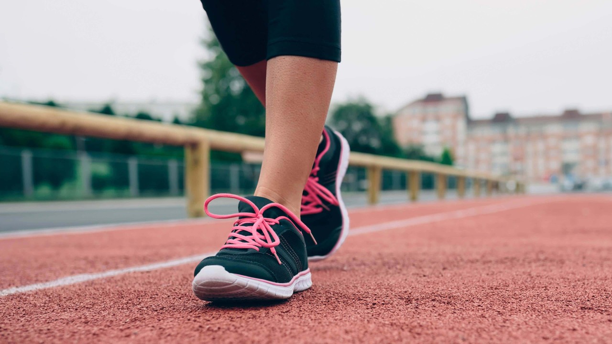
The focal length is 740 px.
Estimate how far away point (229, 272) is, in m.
0.887
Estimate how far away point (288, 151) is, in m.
0.990
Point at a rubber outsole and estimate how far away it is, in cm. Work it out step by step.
Position in the image: (340, 198)
Opposite edges: (332, 254), (345, 139)
Span in the image = sqrt((345 - 332)^2 + (254 - 139)^2) = 116 px
Actual span ≈ 19.9 cm
Distance from the camera = focal length * actual span / span in the image = 740 * 19.9 / 116 = 126.9 cm
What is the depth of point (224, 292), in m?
0.893
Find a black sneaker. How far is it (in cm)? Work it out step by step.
Position in the image: (327, 197)
Opposite edges: (319, 259), (332, 130)
Span in the image = sqrt((332 - 319)^2 + (259 - 130)^2) = 130 px
Actual span ≈ 21.3 cm
Distance from the camera = focal length * actual span / span in the image = 740 * 21.3 / 130 = 121.2 cm
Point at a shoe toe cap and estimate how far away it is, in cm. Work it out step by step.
Position in the image: (237, 268)
Opposite edges: (200, 262), (273, 274)
Span in the image = sqrt((273 - 200)^2 + (274 - 262)^2) = 74 px
Actual span ≈ 9.1 cm
Distance from the camera = focal length * actual span / span in the image = 740 * 9.1 / 74 = 91.0 cm
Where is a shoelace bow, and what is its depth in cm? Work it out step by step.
Position in the image: (256, 228)
Opposite edges: (203, 210), (315, 241)
Span in the image = sqrt((315 - 203)^2 + (241 - 210)^2) = 116 px
Actual span ≈ 15.0 cm
Distance from the camera = focal length * actual span / span in the image = 740 * 15.0 / 116 = 95.7 cm
